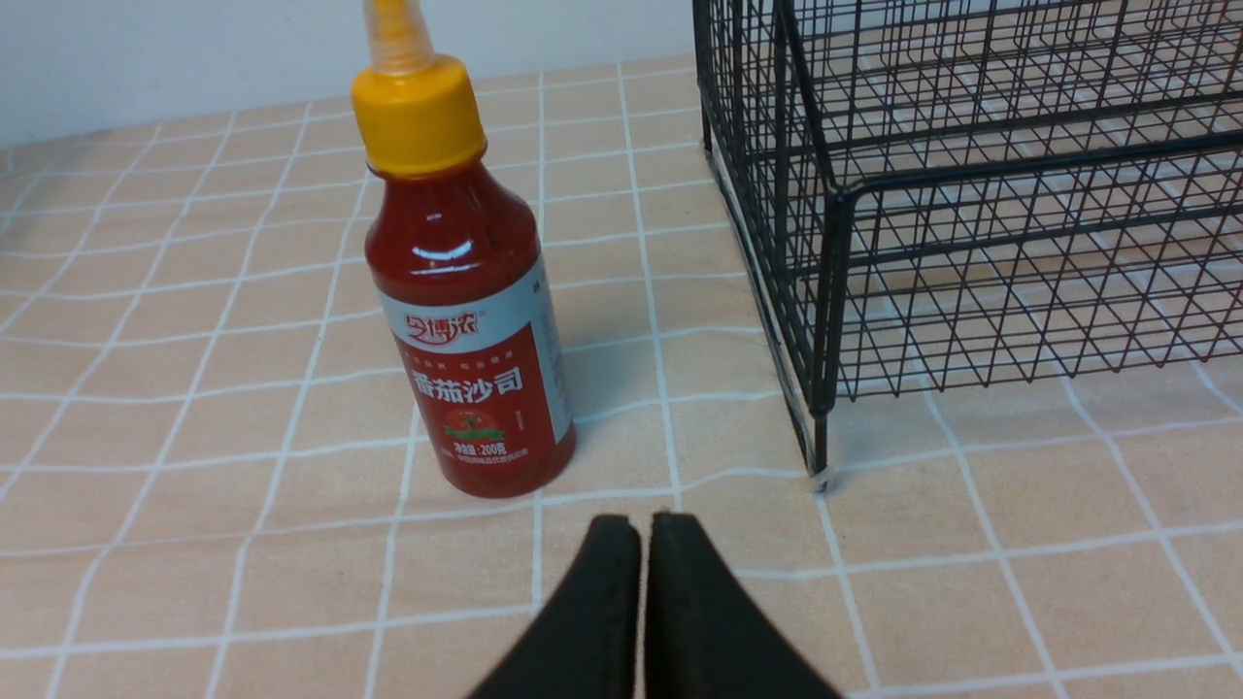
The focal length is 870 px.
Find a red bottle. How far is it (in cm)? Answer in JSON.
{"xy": [454, 260], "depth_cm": 24.3}
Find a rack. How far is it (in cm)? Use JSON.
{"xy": [1003, 122], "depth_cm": 44.6}
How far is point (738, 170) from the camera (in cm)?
39.4
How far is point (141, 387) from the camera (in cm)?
36.8
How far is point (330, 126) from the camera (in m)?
0.53
